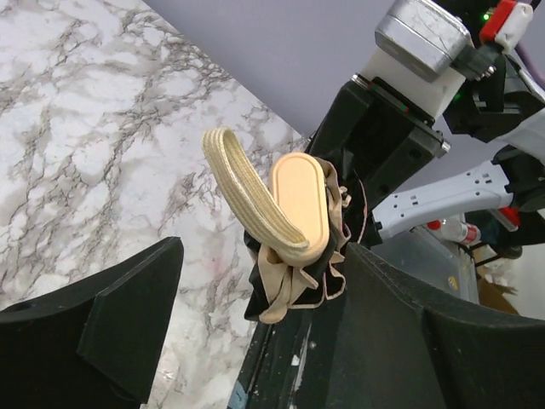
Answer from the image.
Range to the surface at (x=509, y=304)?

216.5 centimetres

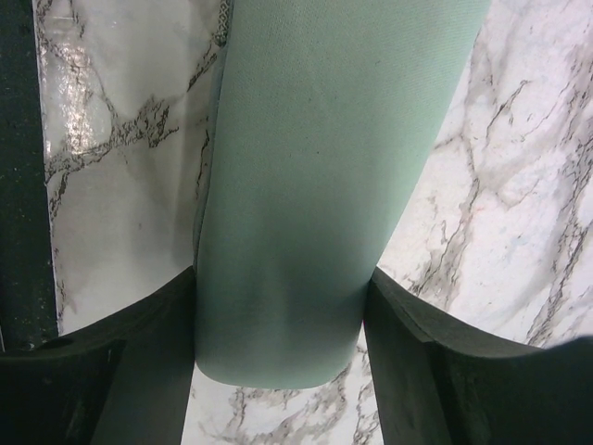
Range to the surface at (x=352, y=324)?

13.6 centimetres

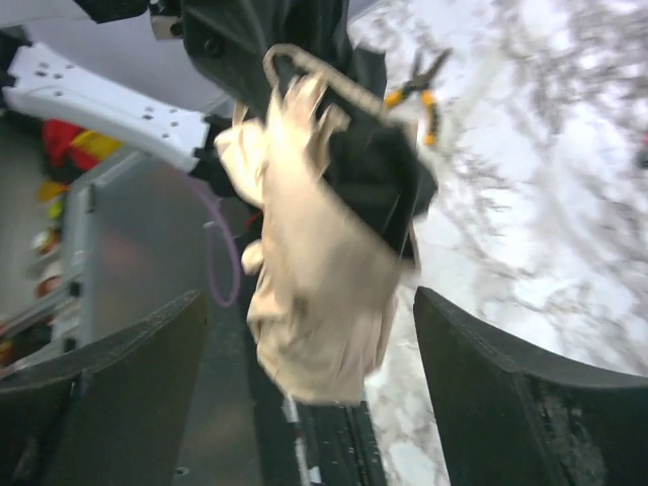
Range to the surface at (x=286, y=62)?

13.2 centimetres

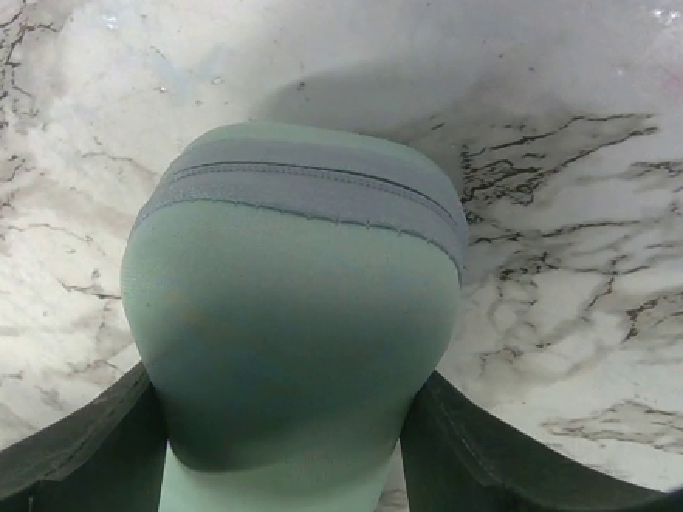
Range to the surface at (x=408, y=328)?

11.0 centimetres

